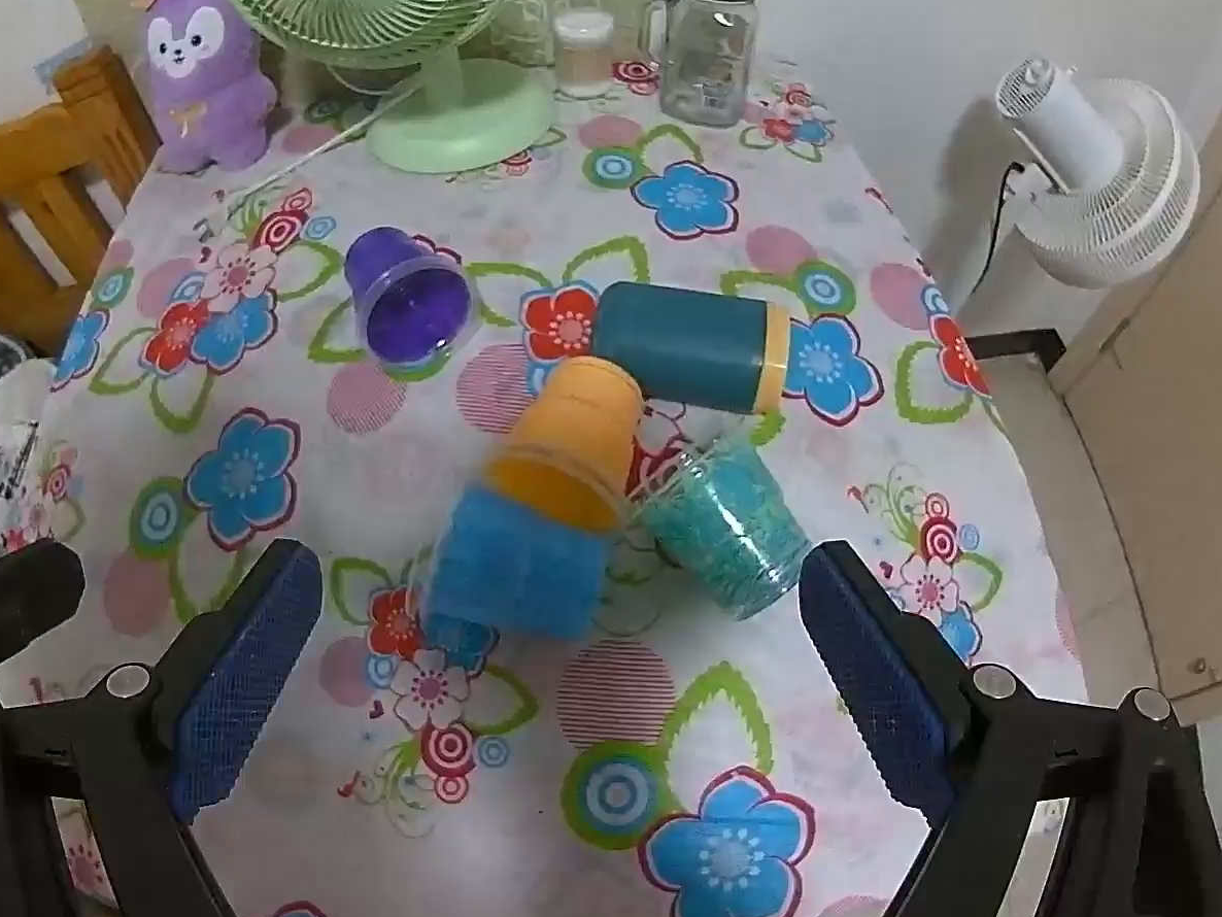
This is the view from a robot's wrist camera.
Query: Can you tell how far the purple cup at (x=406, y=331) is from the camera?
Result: 395mm
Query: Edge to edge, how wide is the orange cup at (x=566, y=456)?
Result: 57mm
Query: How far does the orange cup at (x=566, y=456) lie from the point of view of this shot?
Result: 277mm
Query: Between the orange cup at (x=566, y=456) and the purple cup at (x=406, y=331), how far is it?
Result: 167mm
